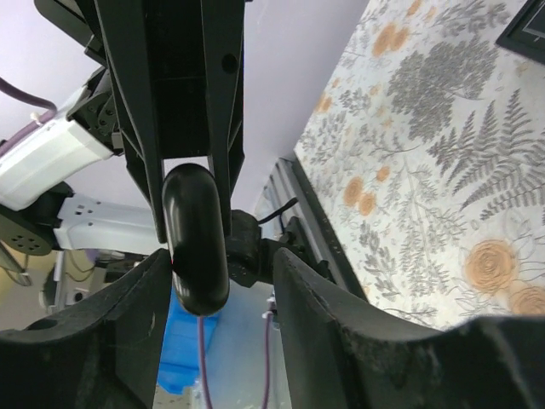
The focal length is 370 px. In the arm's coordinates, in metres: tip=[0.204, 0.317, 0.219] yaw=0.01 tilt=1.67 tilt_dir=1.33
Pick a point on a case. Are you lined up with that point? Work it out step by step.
Case: pixel (196, 239)
Spot straight below the gripper: (222, 253)
Gap right in the image ~ 0.002 m
Gap up in the image ~ 0.001 m
Image right, in the arm's axes = (cos(yaw), sin(yaw)) = (cos(0.01), sin(0.01)) = (1.000, 0.010)
Image up, in the arm's axes = (-sin(yaw), cos(yaw)) = (-0.010, 1.000)
Move = gap right * image right + gap up * image up = 0.002 * (1.000, 0.010) + 0.001 * (-0.010, 1.000) = (0.002, 0.001) m
Target = tip + move = (0.204, 0.317) + (0.002, 0.001) = (0.206, 0.318) m
Length of the move = sqrt(0.002**2 + 0.001**2) = 0.002 m
Lined up (within 0.02 m)? 0.002 < 0.02, so yes
